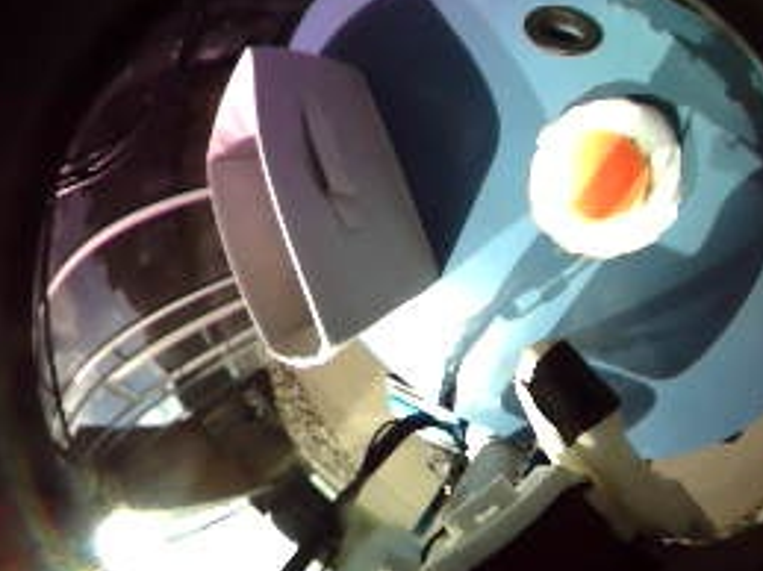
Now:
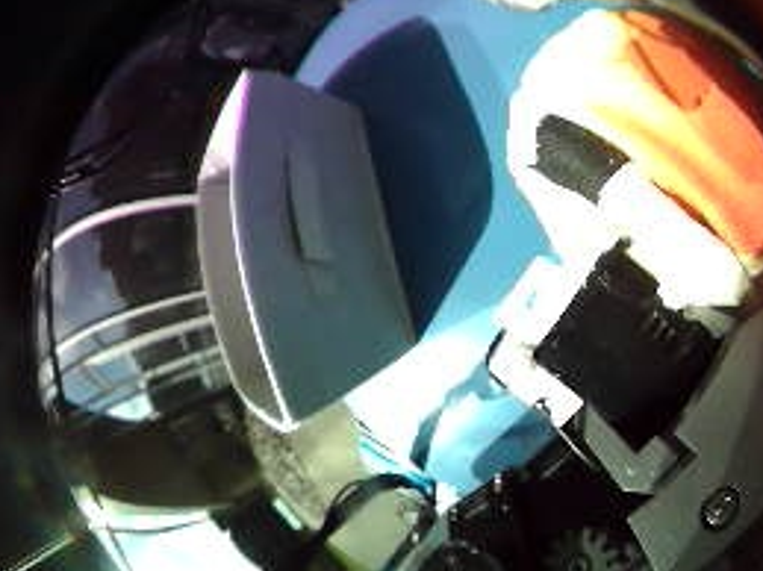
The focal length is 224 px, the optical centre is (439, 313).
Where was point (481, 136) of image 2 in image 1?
[485, 82]
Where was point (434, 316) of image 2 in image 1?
[454, 246]
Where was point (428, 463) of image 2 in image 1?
[457, 403]
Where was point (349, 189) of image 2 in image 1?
[362, 136]
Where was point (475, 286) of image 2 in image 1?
[492, 211]
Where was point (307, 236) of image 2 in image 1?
[331, 175]
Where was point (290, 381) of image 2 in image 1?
[327, 304]
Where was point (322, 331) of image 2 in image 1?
[352, 257]
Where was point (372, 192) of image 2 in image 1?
[383, 139]
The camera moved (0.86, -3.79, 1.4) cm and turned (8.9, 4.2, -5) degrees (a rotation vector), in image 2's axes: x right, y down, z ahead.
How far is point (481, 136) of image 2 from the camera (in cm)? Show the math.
In image 1: (485, 82)
Lens distortion: too large to triangulate
Depth ≈ 16.6 cm
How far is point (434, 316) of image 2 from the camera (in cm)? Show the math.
In image 1: (454, 246)
Lens distortion: small
Without the rotation = (454, 246) rotated by (-8.9, -4.2, 5) degrees = (441, 283)
Disparity in y = 283 − 316 = -33 px
Pixels from centre = 283 − 313 = -30 px
Depth = (focal length × move down − pixels from centre × move ahead) ÷ disparity = (224 × (-3.79) − (-30) × 1.4) ÷ (-33) = (-848.96 − (-42)) ÷ (-33) = -806.96 ÷ (-33) = 24.5 cm
